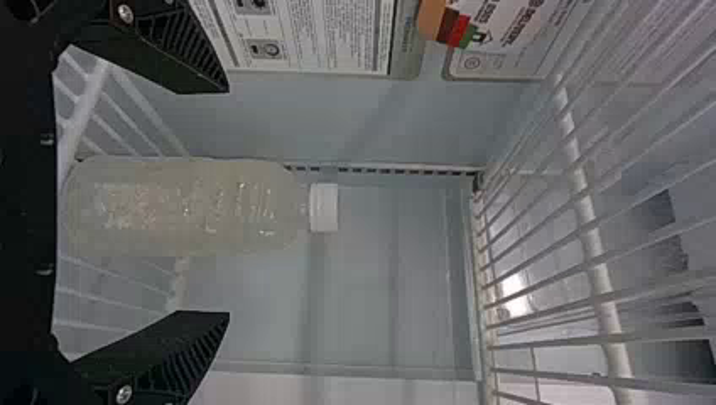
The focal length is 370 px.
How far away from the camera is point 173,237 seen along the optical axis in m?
0.208

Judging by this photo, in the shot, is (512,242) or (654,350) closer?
(512,242)

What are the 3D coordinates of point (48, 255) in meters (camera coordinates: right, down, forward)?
(-0.066, 0.012, 0.076)

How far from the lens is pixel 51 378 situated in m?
0.075

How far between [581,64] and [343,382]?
0.289 m

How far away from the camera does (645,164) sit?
1.143 feet

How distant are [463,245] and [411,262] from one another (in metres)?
0.057

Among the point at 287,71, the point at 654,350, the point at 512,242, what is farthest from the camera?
the point at 654,350

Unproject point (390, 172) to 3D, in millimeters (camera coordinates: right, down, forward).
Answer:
(27, -28, 370)

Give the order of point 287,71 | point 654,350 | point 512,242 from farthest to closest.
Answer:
1. point 654,350
2. point 512,242
3. point 287,71

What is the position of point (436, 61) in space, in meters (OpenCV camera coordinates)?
(0.047, -0.089, 0.235)

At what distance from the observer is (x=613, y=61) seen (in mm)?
166

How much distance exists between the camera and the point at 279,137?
32.4cm

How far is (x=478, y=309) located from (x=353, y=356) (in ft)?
0.396

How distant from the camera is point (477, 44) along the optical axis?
21.6 centimetres

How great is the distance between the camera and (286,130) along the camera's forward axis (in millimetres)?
314

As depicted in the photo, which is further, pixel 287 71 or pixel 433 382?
pixel 433 382

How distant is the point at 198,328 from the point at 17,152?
105 millimetres

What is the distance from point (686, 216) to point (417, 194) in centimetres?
25.5

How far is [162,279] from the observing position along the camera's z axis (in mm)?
321

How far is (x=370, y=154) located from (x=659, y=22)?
0.764 feet

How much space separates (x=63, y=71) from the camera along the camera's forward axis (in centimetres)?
20.3

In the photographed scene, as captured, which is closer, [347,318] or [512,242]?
[512,242]
